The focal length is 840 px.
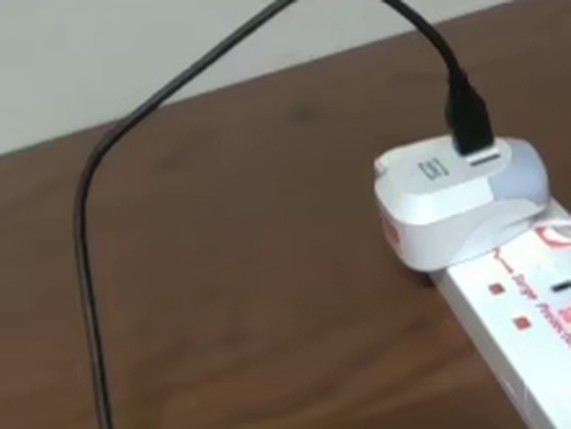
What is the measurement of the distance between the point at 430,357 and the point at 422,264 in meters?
0.04

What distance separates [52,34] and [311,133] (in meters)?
0.19

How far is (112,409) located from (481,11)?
416mm

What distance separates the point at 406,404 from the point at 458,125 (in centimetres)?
11.7

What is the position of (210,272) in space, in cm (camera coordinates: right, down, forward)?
(-3.8, 2.9, 42.6)

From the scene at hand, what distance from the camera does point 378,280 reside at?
391 millimetres

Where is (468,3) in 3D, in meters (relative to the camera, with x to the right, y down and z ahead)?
(0.136, -0.157, 0.618)

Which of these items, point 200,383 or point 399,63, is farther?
point 399,63

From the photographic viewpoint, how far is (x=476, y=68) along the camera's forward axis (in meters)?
0.55

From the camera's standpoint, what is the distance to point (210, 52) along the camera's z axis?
58.5 centimetres

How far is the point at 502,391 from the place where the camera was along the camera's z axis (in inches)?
12.52

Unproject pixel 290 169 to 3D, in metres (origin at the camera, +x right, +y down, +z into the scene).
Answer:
(0.003, -0.027, 0.495)

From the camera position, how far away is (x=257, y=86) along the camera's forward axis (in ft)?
1.98

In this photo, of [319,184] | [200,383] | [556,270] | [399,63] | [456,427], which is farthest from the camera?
[399,63]

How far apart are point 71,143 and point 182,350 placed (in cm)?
26.5

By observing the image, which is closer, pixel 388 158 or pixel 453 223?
pixel 453 223

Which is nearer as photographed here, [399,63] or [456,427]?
[456,427]

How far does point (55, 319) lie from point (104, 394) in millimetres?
77

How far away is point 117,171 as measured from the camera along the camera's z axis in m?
0.55

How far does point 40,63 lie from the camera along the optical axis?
57.6 centimetres

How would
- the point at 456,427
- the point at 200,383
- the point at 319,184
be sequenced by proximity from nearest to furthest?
the point at 456,427 → the point at 200,383 → the point at 319,184

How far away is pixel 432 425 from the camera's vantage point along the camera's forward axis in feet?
1.03

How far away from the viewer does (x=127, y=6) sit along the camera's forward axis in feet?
1.86
